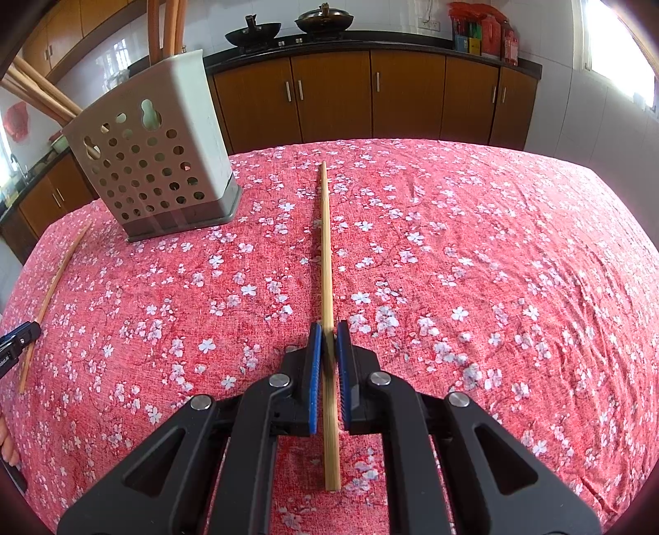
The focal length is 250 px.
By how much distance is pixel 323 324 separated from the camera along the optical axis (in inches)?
5.05

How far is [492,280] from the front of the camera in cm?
14.3

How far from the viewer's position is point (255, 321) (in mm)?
138

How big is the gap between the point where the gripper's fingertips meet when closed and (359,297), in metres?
0.029

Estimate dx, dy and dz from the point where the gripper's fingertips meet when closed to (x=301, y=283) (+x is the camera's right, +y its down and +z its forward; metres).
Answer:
(-0.018, -0.027, 0.024)

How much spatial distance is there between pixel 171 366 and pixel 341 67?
4.223 feet

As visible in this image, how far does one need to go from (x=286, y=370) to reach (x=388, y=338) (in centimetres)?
6.1

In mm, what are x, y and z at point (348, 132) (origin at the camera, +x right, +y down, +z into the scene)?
(101, -705, 1199)

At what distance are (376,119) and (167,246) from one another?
4.199ft

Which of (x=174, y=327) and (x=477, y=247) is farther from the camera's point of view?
(x=477, y=247)

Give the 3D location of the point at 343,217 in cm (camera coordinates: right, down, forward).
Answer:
(1.1, -3.8, 19.1)

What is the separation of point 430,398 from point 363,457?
0.158ft

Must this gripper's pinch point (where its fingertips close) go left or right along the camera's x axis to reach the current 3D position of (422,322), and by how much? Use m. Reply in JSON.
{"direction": "right", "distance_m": 0.050}

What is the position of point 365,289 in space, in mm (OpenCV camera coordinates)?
(21, 13, 148)

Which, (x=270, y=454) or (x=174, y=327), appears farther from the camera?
(x=174, y=327)

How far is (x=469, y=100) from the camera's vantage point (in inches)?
40.91

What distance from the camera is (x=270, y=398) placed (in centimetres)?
6.7

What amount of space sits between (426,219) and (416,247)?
0.035 meters

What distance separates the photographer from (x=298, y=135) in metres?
1.181

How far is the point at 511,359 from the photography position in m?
0.107

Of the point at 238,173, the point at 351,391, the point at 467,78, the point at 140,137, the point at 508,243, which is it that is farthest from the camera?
the point at 467,78

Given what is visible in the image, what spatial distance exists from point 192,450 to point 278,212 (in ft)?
0.596

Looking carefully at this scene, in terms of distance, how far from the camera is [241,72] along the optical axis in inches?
34.45

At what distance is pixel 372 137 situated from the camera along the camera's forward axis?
4.040 feet

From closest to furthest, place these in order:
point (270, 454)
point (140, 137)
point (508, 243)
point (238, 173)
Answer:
point (270, 454), point (140, 137), point (508, 243), point (238, 173)

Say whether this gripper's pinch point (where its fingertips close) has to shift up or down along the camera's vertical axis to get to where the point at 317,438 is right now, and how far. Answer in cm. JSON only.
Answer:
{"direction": "down", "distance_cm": 4.0}

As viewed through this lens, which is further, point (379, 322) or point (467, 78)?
point (467, 78)
